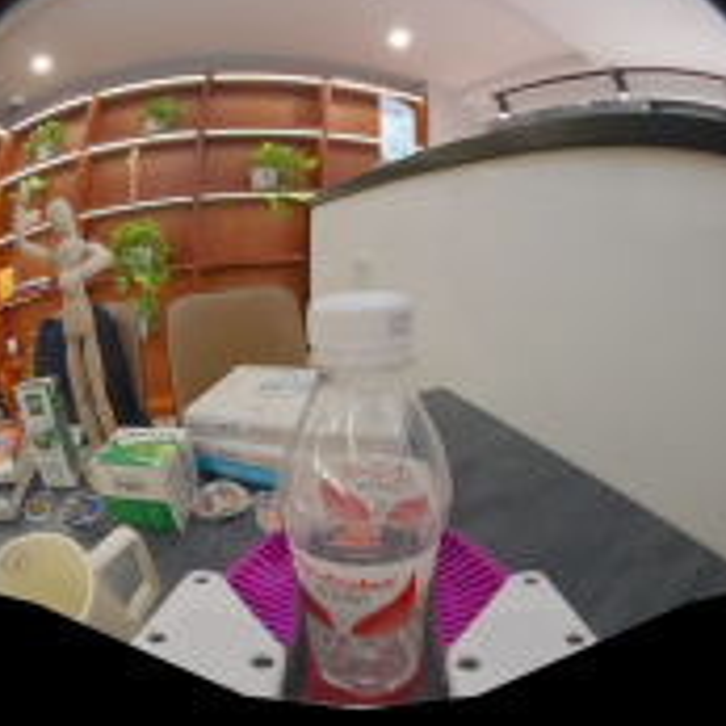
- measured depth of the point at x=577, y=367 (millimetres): 383
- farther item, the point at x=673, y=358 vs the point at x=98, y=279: point at x=98, y=279
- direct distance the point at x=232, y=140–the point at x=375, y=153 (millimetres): 1033
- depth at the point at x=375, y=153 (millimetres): 2396
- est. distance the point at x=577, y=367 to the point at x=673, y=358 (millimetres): 133
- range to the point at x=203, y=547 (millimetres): 276
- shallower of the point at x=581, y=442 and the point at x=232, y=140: point at x=581, y=442
